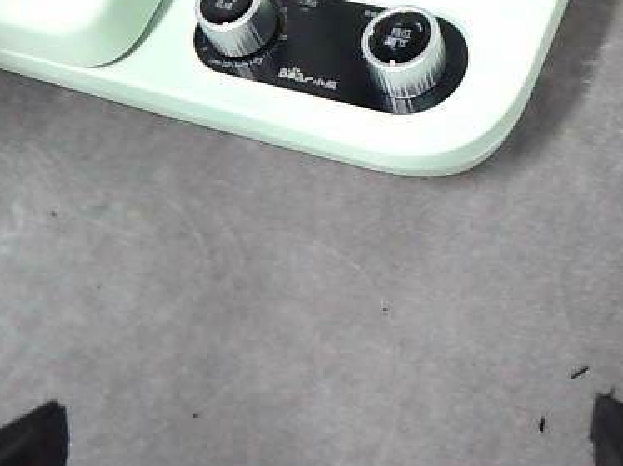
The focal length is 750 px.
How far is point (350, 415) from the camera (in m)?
0.330
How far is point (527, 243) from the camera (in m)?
0.339
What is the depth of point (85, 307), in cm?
38.8
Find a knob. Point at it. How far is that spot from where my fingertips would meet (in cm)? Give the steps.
Where the fingertips would meet: at (332, 423), depth ≈ 12.3 cm
Knob: at (403, 47), depth ≈ 30.7 cm
Forward = object depth − fingertip depth = 30.7 − 12.3 = 18.4 cm
Right of the fingertips ≈ 3.1 cm
Down from the fingertips ≈ -11.0 cm
Straight-line distance = √(forward² + right² + down²) = √(18.4² + 3.1² + (-11.0)²) = 21.7 cm
